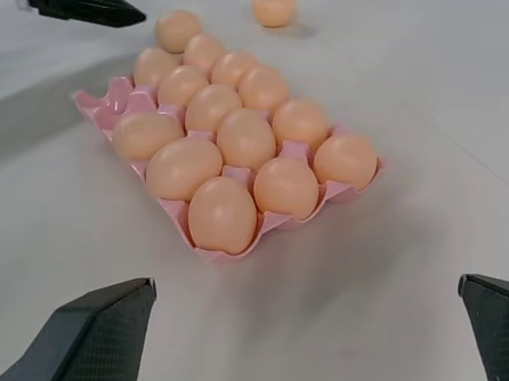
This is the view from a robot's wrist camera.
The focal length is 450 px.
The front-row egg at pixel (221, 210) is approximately 3.9 cm in width.
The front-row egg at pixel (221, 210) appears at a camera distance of 25.6 cm.
